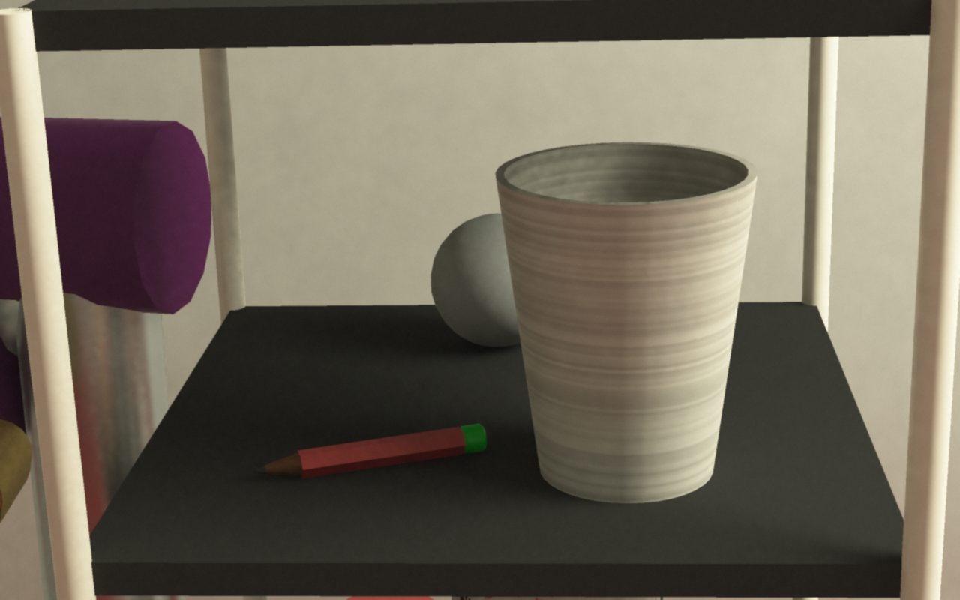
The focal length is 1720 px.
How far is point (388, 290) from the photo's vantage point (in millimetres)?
1317

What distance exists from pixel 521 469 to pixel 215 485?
0.356 feet

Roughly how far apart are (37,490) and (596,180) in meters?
0.384

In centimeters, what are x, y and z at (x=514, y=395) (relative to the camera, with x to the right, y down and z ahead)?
(1.4, 3.8, 68.2)

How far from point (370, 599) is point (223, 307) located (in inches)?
10.68

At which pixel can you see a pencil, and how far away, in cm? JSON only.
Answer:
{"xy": [379, 452], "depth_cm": 61.3}

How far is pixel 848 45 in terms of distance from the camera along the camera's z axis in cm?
119.5

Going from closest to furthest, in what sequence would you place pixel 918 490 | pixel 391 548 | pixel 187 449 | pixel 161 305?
pixel 918 490
pixel 391 548
pixel 187 449
pixel 161 305

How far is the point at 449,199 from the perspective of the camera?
1285 mm

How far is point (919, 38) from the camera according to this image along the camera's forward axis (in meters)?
1.185

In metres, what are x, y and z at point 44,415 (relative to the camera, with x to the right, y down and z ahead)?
(-0.134, 0.036, 0.530)

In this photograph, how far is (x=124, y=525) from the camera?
0.577 m

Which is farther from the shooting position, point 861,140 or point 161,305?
point 861,140

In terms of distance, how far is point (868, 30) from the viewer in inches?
19.07

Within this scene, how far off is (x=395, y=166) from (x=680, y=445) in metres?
0.734

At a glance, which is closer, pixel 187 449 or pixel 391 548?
pixel 391 548

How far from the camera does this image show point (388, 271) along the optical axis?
1.312 m

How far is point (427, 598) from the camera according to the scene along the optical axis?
39.30 inches
